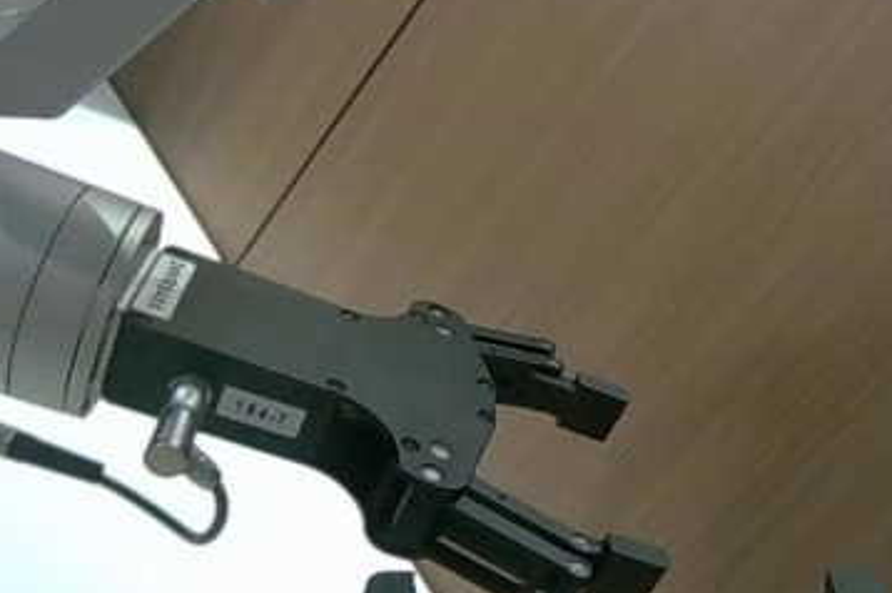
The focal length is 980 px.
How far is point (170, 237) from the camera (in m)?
0.743
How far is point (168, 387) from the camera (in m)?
0.238
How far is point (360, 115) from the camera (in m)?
0.723
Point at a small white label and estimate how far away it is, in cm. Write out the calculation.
Position in the image: (282, 419)
Edges: (219, 399), (302, 425)
Size in the image = sqrt((302 - 219)^2 + (425 - 399)^2) = 87 px
Actual size ≈ 2.1 cm
Distance from the camera = focal length * actual size / size in the image = 980 * 2.1 / 87 = 23.7 cm
